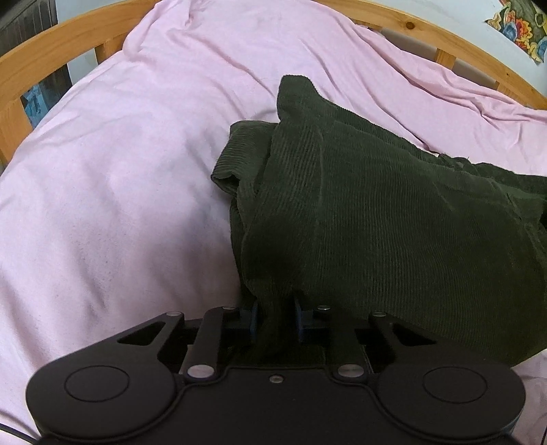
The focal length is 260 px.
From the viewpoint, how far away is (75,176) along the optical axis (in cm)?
12.4

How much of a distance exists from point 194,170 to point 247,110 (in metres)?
0.10

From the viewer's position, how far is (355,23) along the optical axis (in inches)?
15.40

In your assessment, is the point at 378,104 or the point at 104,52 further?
the point at 378,104

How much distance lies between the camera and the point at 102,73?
0.561 feet

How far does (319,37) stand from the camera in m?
0.32

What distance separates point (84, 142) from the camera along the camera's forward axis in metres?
0.13

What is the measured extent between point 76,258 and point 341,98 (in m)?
0.34

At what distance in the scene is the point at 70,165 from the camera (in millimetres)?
123

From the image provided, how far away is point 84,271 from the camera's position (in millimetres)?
117

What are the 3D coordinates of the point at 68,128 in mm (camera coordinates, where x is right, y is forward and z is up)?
(-148, 127, 77)

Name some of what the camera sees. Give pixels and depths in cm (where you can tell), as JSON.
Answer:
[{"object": "pink bed sheet", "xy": [120, 171], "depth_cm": 14.7}, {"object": "wooden bed rail", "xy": [41, 58]}, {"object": "dark green corduroy garment", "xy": [376, 212]}]

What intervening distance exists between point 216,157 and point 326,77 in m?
0.22

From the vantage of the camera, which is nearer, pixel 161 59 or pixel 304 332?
pixel 304 332

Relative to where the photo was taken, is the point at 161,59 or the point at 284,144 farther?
the point at 161,59

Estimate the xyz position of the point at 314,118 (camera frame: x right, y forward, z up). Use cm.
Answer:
(3.0, 18.7, 9.3)

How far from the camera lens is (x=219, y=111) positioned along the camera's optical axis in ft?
0.70

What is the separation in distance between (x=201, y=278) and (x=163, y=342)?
8.9cm
